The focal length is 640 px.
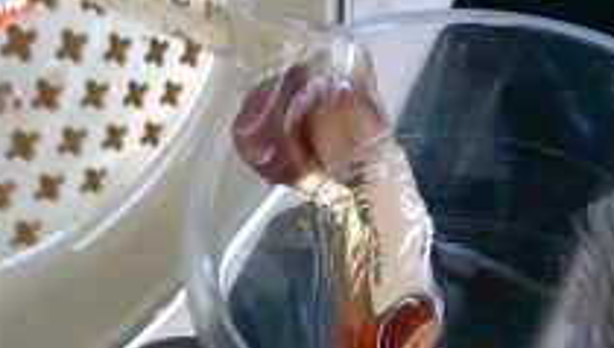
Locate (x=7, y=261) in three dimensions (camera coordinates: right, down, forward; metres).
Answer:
(-0.063, 0.019, 0.147)

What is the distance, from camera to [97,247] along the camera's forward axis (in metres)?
0.160

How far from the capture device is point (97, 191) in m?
0.159

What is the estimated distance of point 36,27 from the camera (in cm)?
13.2

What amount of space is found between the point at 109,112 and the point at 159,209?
28mm

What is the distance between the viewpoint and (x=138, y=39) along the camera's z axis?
0.501ft

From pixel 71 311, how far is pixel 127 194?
3.2 cm

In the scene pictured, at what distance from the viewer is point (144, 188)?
6.65 inches

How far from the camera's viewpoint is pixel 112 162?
0.524 feet

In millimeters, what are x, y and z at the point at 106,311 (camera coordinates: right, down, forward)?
(-44, 31, 149)

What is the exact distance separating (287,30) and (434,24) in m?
0.060

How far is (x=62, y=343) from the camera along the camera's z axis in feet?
0.467

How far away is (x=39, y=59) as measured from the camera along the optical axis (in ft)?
0.443

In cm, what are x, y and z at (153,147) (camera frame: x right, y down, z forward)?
(-3.7, -0.6, 16.8)

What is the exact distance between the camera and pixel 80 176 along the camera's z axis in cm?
15.4
